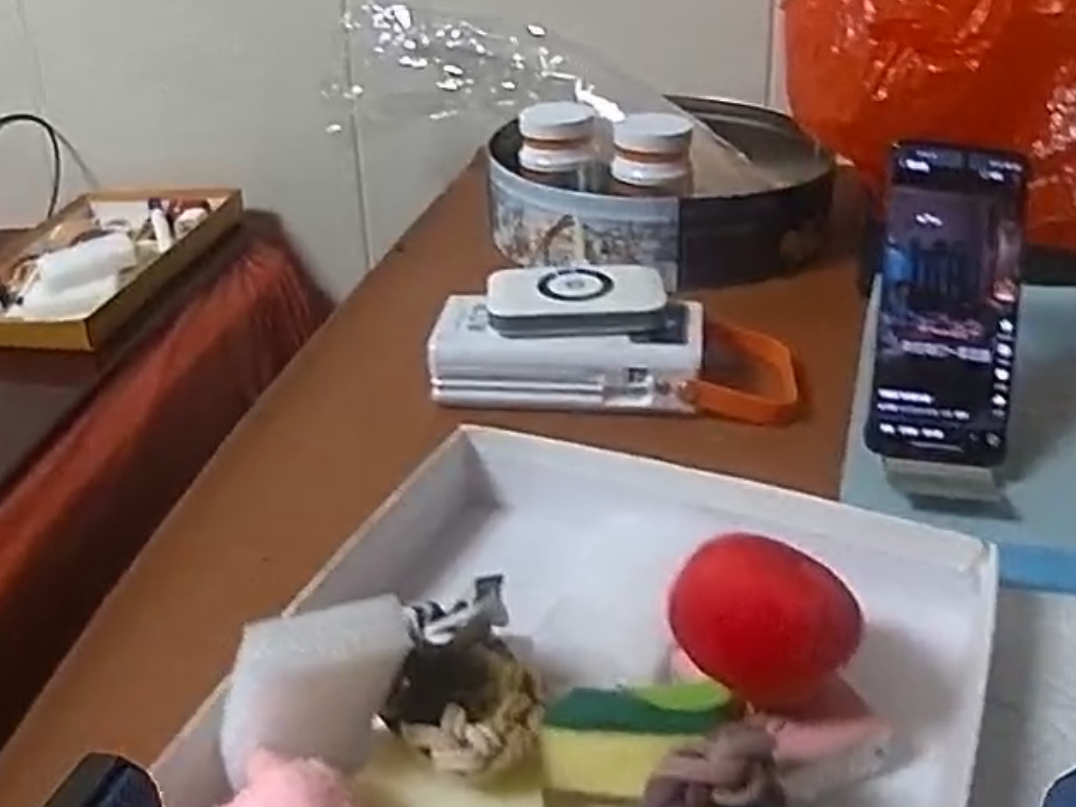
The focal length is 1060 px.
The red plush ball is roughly 2.5 inches across.
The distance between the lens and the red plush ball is 13.2 inches.
